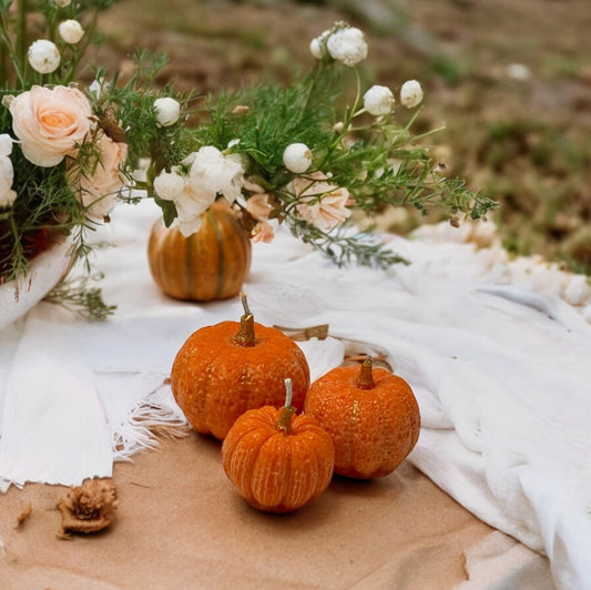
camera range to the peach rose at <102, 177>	1041 millimeters.
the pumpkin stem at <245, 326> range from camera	991 millimeters.
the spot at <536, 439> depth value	991 millimeters.
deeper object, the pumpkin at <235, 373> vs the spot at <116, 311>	The spot at <116, 311>.
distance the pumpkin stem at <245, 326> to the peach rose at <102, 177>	169 millimeters.
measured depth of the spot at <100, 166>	1039 millimeters.
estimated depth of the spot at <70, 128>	992 millimeters.
